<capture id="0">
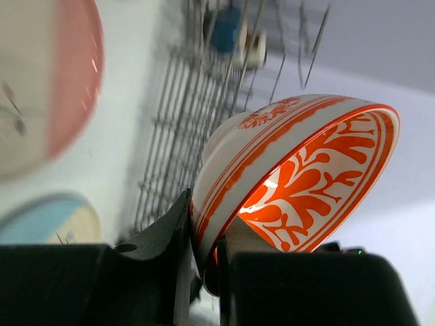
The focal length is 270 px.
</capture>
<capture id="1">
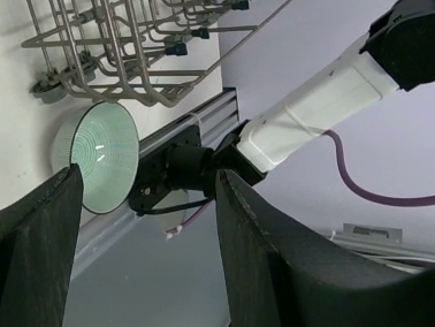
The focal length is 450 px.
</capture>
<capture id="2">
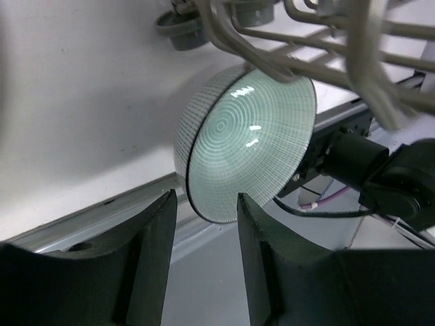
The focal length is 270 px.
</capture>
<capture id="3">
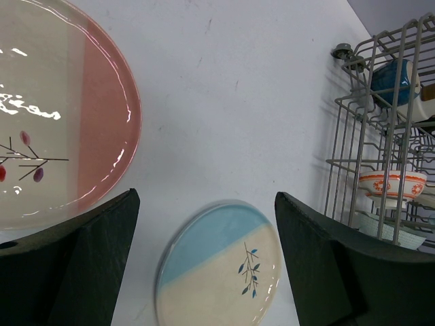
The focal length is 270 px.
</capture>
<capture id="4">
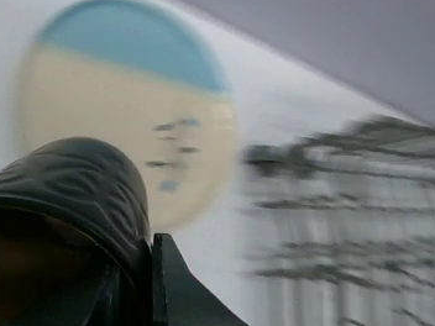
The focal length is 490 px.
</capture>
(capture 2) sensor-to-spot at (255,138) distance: 0.199 metres
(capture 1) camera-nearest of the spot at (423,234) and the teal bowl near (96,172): the teal bowl near (96,172)
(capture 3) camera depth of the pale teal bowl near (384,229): 0.447 metres
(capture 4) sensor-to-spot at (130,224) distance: 0.130 metres
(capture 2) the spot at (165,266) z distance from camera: 0.118 metres
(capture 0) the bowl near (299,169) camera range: 0.166 metres
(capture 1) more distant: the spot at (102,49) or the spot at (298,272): the spot at (102,49)
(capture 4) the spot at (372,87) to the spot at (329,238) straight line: 0.201 metres
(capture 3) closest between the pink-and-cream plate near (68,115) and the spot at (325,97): the pink-and-cream plate near (68,115)
